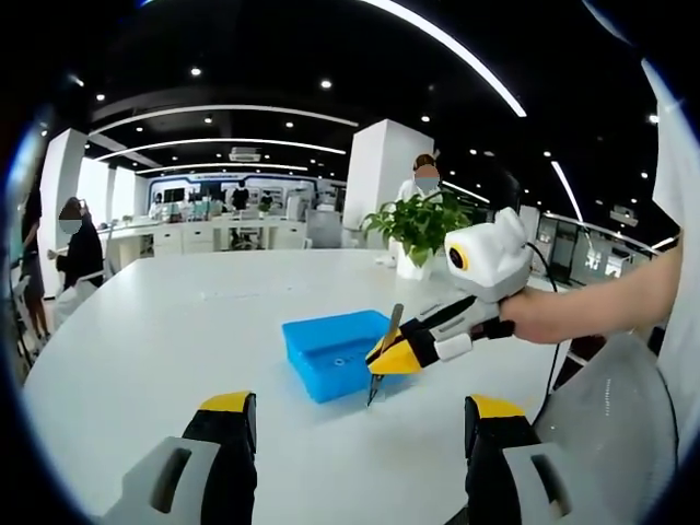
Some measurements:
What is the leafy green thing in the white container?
It is a potted plant.

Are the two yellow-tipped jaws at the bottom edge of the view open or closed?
They are open

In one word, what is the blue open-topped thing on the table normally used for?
Storage

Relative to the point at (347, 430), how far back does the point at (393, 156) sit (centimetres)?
282

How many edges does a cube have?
A cube has 12 edges.

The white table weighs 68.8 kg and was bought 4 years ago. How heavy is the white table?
The white table weighs 68.8 kg.

